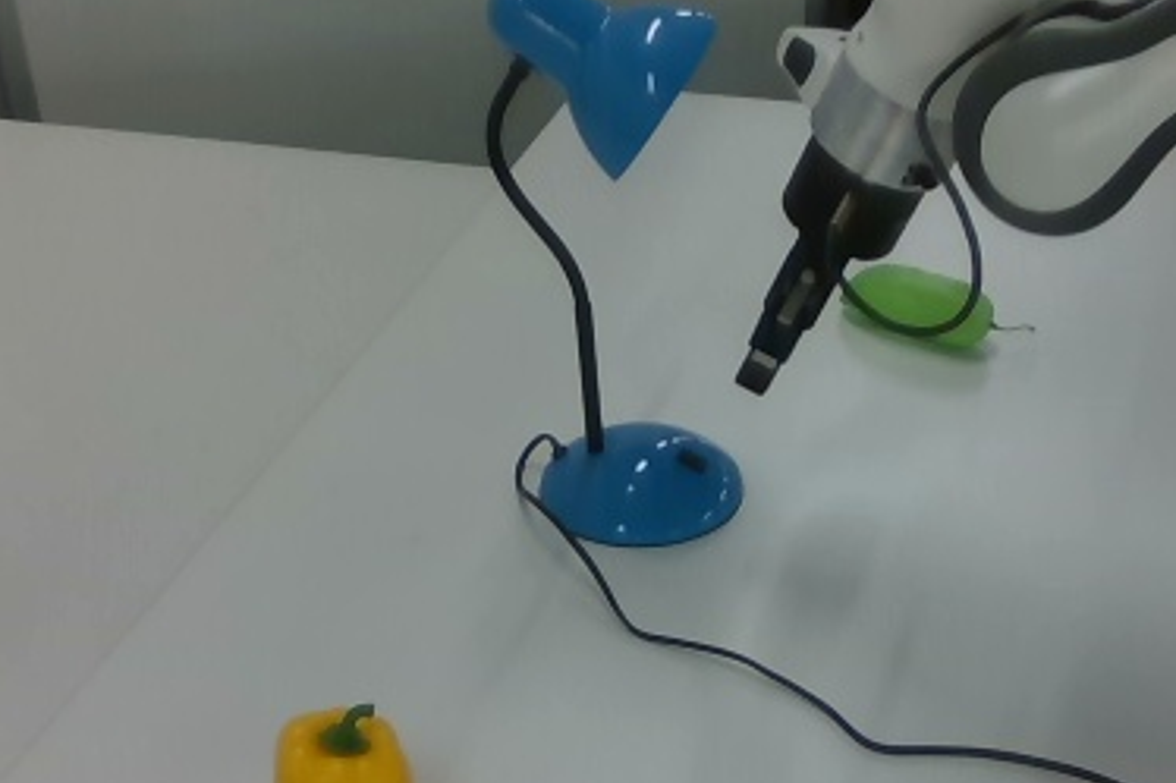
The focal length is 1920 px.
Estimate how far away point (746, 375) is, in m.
1.215
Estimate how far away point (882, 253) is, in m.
1.128
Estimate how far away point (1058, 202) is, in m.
0.951
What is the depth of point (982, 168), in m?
0.961
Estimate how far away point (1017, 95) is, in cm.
93.5
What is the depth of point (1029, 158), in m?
0.940
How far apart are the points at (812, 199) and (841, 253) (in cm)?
3.6
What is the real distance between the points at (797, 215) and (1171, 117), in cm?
25.5
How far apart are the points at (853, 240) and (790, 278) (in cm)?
4.4
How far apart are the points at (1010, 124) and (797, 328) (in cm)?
22.1
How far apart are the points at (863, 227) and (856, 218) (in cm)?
0.8
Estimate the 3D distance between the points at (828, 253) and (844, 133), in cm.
7.6
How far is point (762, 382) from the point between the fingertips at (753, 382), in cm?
1.9
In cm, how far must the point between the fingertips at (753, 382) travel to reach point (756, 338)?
6.6
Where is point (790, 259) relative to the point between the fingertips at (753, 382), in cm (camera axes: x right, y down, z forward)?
1.5, -6.4, -8.1
